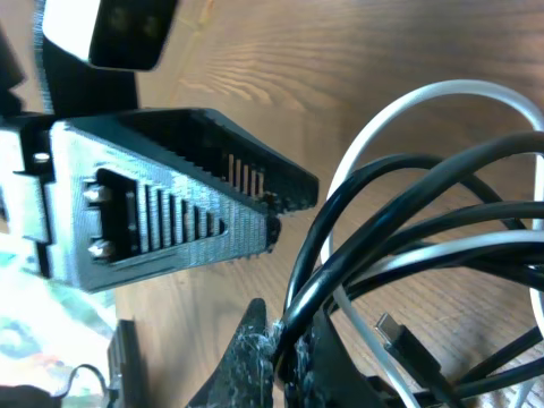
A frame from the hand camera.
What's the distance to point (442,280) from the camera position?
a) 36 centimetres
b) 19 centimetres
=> b
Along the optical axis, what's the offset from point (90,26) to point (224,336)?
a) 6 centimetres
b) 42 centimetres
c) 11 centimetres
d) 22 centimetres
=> d
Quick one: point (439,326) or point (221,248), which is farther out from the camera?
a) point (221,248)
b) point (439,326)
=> b
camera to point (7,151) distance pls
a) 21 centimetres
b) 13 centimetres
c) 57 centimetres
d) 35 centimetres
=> b
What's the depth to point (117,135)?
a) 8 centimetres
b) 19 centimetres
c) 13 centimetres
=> c
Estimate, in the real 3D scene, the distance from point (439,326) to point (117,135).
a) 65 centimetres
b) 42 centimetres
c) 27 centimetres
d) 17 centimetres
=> d
